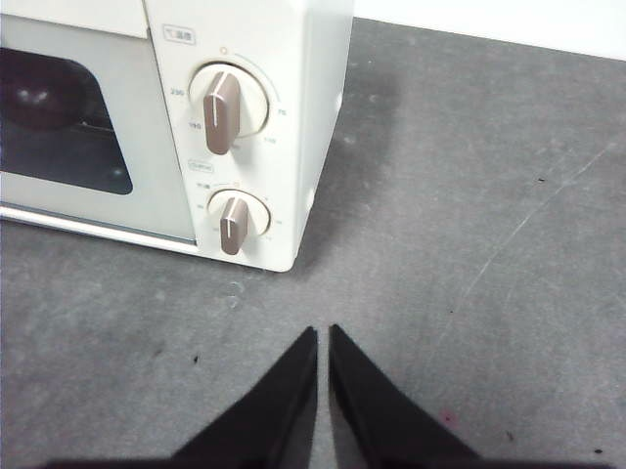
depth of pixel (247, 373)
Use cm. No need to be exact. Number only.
27
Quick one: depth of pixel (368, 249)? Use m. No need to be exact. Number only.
0.35
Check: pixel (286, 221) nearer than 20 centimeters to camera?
No
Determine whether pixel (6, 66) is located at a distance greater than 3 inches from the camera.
Yes
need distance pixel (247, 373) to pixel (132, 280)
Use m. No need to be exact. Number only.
0.11
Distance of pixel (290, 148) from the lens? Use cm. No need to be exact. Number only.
21
